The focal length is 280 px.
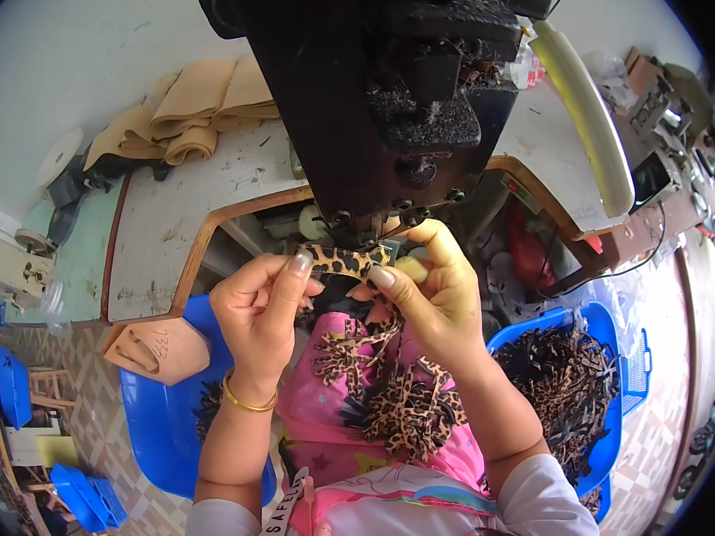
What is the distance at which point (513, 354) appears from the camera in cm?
60.7

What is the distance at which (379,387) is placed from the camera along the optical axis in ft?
1.54

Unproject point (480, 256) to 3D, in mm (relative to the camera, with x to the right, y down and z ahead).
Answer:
(473, -41, 984)

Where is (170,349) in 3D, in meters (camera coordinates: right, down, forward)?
(-0.509, 0.229, 0.609)

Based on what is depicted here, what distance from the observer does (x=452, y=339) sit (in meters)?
0.18

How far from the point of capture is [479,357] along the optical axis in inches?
7.59

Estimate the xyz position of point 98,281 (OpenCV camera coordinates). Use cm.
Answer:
(-49.2, 2.9, 35.0)

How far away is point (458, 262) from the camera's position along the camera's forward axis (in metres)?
0.18

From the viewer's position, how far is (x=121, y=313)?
341 mm

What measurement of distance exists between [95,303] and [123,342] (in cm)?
26.2

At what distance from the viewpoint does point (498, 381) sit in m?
0.21

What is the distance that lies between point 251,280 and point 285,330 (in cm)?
4.2

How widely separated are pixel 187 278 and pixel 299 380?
10.89 inches

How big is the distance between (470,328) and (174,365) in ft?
2.58

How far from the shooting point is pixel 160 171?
405 millimetres

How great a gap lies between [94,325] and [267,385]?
448 millimetres

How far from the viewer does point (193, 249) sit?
1.212 feet

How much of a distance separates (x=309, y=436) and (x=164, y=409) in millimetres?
618
